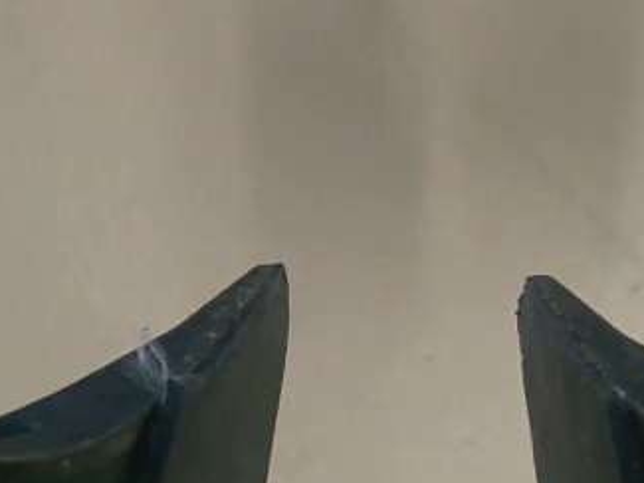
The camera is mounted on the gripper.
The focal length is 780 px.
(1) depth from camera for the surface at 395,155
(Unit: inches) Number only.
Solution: 8.7
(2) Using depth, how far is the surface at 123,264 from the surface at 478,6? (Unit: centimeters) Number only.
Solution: 13.6
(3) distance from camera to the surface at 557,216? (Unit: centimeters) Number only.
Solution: 21.4
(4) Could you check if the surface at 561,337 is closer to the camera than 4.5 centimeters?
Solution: no
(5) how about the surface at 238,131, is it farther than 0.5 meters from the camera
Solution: no
